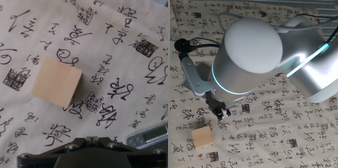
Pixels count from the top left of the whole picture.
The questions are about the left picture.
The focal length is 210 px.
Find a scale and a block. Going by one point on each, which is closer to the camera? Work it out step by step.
Scale: at (161, 135), depth ≈ 35.2 cm
Block: at (56, 83), depth ≈ 31.4 cm
Depths: 31.4 < 35.2
Answer: block
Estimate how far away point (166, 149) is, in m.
0.35
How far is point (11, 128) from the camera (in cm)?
36.3
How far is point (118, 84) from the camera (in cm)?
37.0
